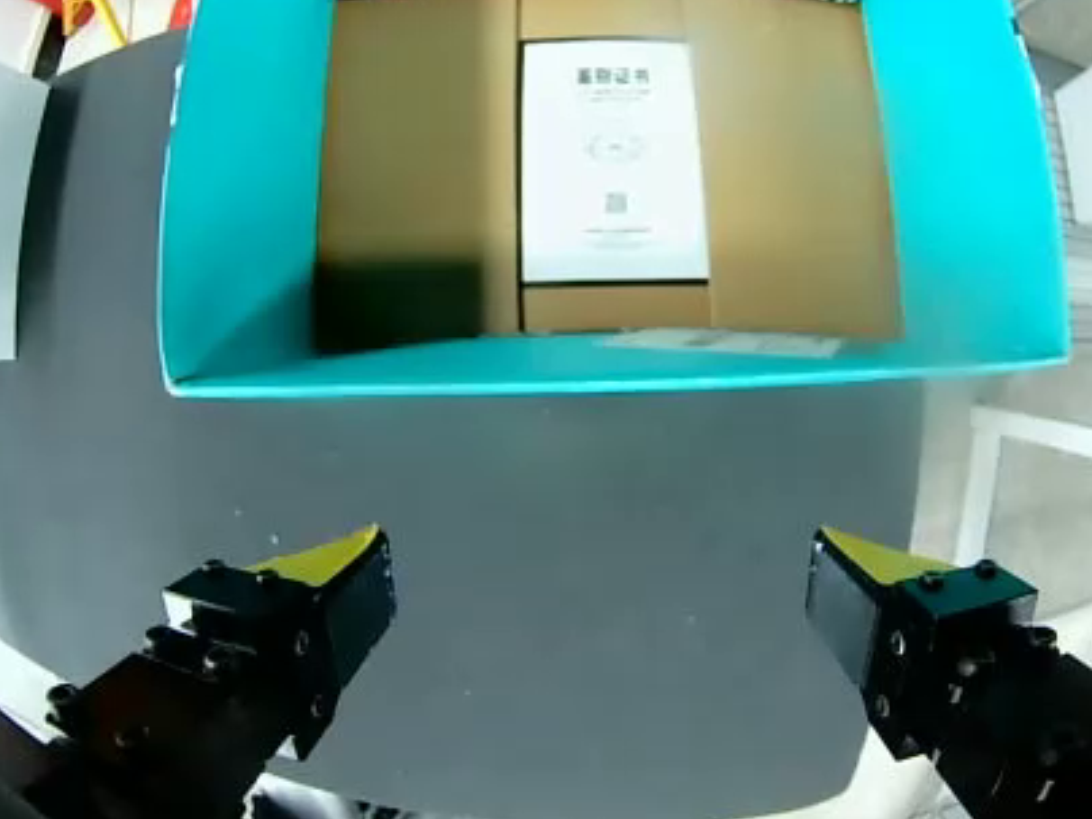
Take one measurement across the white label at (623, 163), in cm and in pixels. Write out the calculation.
Physical span ≈ 11.2 cm
Opposite edges: (520, 163), (698, 163)
Span in pixels = 698 - 520 = 178 px
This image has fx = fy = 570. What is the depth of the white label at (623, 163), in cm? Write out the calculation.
Distance from the camera = focal length * physical span / span in pixels = 570 * 11.2 / 178 = 35.9 cm
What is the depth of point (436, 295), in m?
0.344
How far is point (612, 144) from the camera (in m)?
0.346
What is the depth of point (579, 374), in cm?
20.5
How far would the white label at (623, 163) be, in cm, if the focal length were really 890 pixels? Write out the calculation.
Distance from the camera = focal length * physical span / span in pixels = 890 * 11.2 / 178 = 56.0 cm
